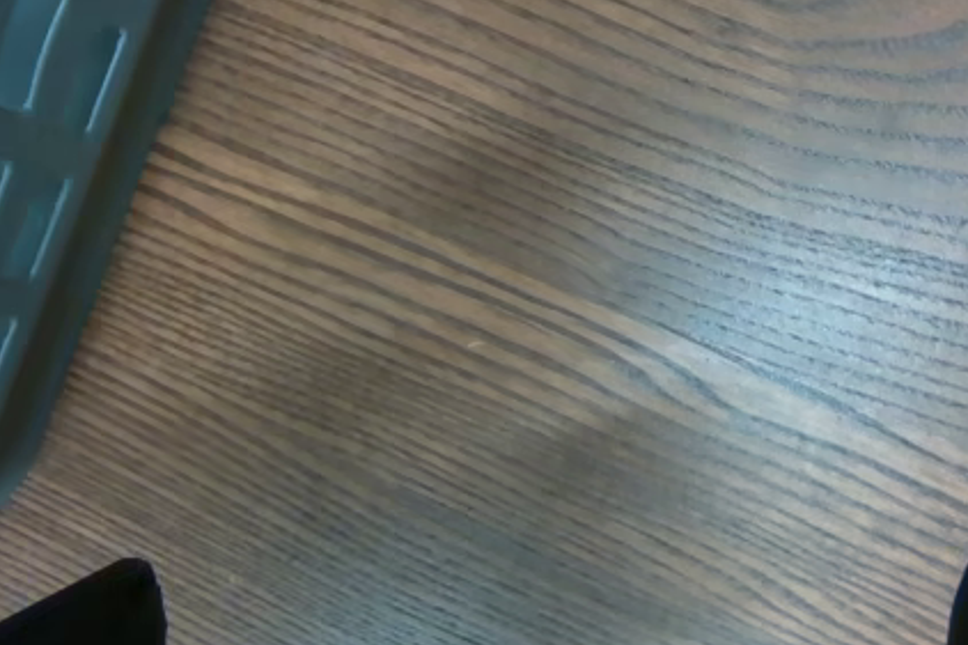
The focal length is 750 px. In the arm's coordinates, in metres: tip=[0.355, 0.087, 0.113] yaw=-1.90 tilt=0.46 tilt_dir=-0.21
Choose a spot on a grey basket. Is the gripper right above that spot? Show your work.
Grey basket: pixel (3, 28)
Spot straight below the gripper: (566, 454)
Offset right in the image ~ -0.103 m
Offset up in the image ~ 0.089 m
Image right, in the arm's axes = (cos(yaw), sin(yaw)) = (cos(-1.90), sin(-1.90)) = (-0.323, -0.946)
Image up, in the arm's axes = (-sin(yaw), cos(yaw)) = (0.946, -0.323)
Move = offset right * image right + offset up * image up = -0.103 * (-0.323, -0.946) + 0.089 * (0.946, -0.323) = (0.117, 0.069) m
New position = tip + move = (0.355, 0.087) + (0.117, 0.069) = (0.472, 0.156) m
Distance to move = sqrt(0.117**2 + 0.069**2) = 0.136 m
Lined up (within 0.02 m)? 0.136 >= 0.02, so no
